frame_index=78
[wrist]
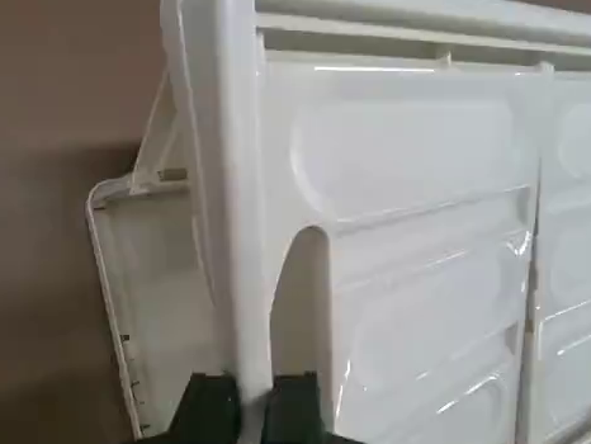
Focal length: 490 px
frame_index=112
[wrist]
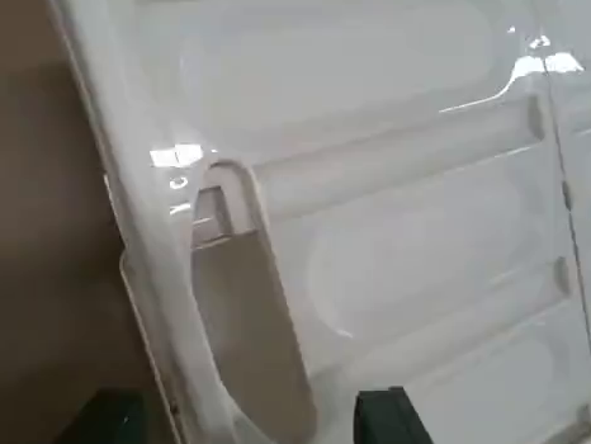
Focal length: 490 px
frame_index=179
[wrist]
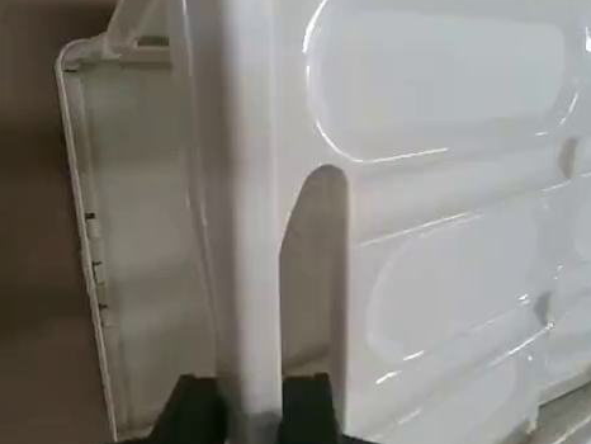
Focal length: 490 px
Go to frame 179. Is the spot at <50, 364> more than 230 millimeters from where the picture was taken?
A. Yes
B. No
A. Yes
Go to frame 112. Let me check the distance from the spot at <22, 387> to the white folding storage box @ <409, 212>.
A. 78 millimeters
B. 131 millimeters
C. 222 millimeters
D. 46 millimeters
C. 222 millimeters
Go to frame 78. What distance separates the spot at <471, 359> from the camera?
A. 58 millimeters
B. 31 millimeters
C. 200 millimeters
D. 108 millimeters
C. 200 millimeters
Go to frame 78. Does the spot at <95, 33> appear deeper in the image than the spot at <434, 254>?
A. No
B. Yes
B. Yes
